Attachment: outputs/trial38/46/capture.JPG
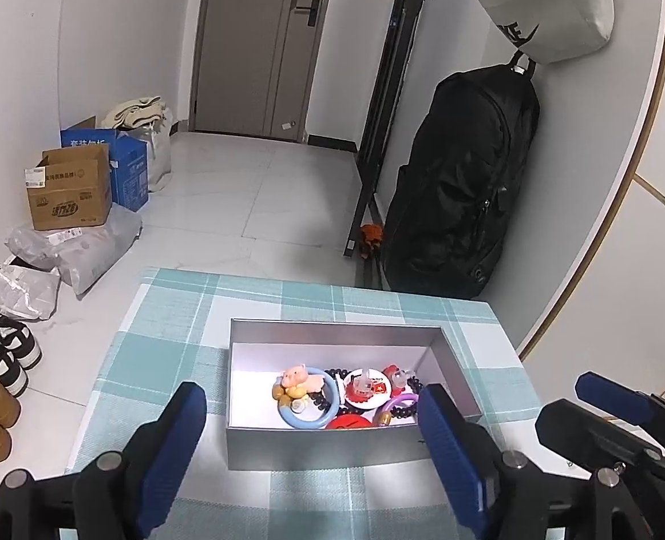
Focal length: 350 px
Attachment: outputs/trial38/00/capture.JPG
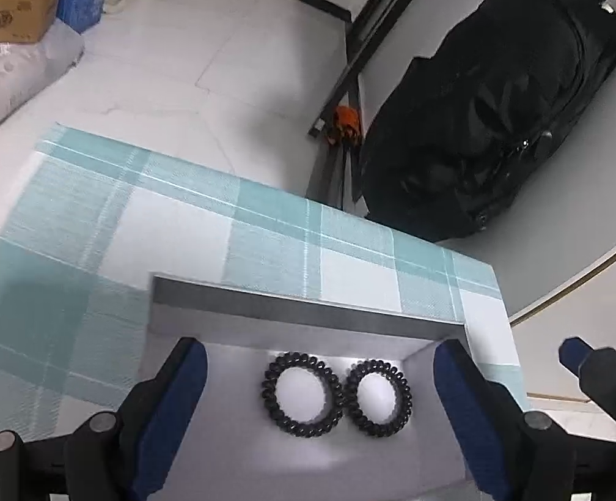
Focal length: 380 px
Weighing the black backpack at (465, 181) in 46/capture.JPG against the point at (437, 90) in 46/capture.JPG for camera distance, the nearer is the black backpack at (465, 181) in 46/capture.JPG.
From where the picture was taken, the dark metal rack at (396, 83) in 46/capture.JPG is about 92.2 centimeters away.
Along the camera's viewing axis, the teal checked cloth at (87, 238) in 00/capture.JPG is 20.0 centimeters out.
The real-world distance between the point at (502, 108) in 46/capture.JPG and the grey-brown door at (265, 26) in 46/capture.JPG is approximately 216.3 centimeters.
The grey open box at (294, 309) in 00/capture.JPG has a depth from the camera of 17.9 centimeters.
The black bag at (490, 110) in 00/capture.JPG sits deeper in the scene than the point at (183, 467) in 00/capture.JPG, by 22.0 centimeters.
